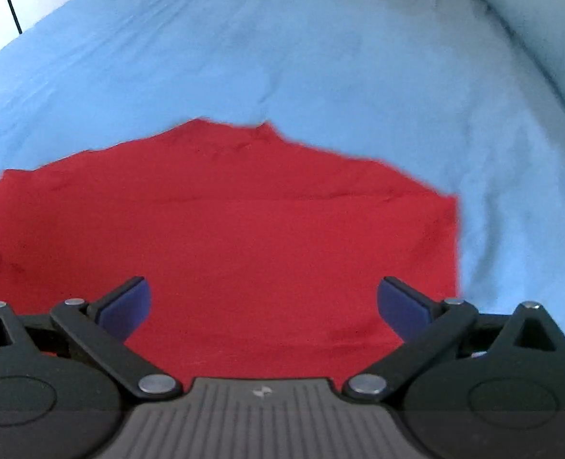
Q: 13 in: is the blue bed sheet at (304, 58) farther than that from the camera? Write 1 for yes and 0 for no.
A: 1
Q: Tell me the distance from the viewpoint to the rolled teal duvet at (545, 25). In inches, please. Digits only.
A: 18.1
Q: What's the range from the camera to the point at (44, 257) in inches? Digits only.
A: 11.4
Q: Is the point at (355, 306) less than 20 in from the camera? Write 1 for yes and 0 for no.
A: 1
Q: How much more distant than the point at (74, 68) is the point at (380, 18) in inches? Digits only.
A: 3.4
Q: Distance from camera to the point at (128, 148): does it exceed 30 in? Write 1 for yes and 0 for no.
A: 0
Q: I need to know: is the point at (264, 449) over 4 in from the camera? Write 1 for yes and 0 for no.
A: 0
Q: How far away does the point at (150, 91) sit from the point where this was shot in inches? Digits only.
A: 17.5
